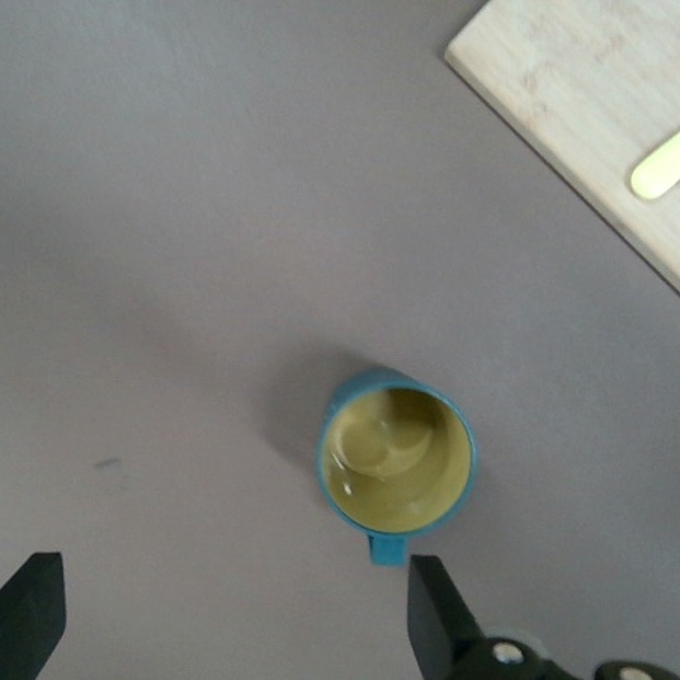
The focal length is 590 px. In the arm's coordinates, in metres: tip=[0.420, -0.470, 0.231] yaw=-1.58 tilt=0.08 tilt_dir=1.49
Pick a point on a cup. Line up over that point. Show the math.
Cup: pixel (397, 459)
Where the gripper would land: (287, 429)
Offset right in the image: about 0.074 m
Offset up in the image: about -0.020 m
Image right, in the arm's axes = (cos(yaw), sin(yaw)) = (cos(-1.58), sin(-1.58)) = (-0.009, -1.000)
Image up, in the arm's axes = (-sin(yaw), cos(yaw)) = (1.000, -0.009)
Move = offset right * image right + offset up * image up = 0.074 * (-0.009, -1.000) + (-0.020) * (1.000, -0.009) = (-0.021, -0.074) m
New position = tip + move = (0.420, -0.470) + (-0.021, -0.074) = (0.399, -0.544) m
Distance to move = sqrt((-0.021)^2 + (-0.074)^2) = 0.077 m
Lined up to begin with (within 0.02 m)? 0.077 >= 0.02, so no
